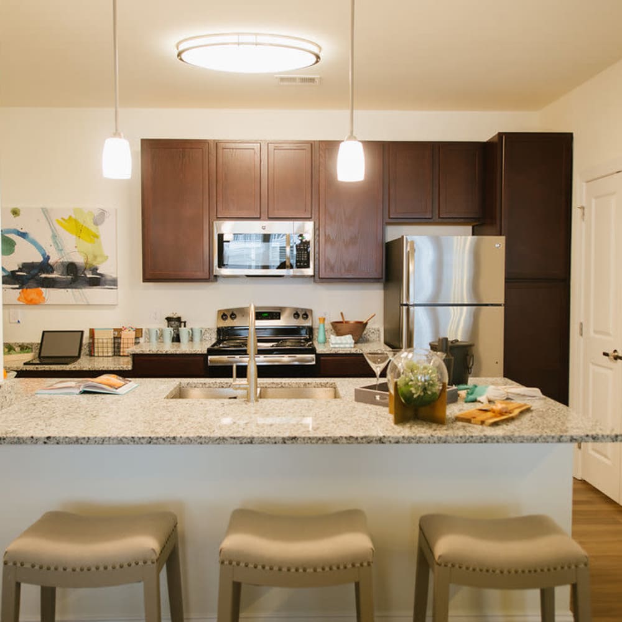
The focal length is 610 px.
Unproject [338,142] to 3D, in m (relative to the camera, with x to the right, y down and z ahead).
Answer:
(0.20, -1.23, 4.46)

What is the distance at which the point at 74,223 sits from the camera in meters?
4.70

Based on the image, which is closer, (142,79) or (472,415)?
(472,415)

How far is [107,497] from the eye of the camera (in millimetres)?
2188

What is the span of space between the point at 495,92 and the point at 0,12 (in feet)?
10.1

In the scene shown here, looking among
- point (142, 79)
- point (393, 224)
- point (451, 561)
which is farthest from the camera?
point (393, 224)

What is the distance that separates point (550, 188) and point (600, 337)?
1.07m

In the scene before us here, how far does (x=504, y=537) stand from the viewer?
1826mm

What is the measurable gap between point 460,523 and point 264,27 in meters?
2.56

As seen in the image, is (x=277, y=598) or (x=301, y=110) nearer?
(x=277, y=598)

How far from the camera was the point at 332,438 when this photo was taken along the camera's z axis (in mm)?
1873

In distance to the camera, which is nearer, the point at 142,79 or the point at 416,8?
the point at 416,8

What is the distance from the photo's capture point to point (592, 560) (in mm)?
2986

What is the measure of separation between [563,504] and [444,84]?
2.89 m

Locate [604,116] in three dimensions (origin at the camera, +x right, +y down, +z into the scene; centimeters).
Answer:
(185, -123, 386)

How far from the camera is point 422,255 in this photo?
13.3 ft

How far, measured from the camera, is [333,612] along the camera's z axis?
7.40 ft

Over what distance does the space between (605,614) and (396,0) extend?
111 inches

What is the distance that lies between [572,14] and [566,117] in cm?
144

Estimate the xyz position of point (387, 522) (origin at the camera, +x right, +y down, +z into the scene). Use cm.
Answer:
(28, 77, 222)

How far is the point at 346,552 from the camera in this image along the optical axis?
170 cm

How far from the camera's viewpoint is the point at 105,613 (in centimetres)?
225

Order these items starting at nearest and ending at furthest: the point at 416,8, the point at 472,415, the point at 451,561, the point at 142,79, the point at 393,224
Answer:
the point at 451,561
the point at 472,415
the point at 416,8
the point at 142,79
the point at 393,224
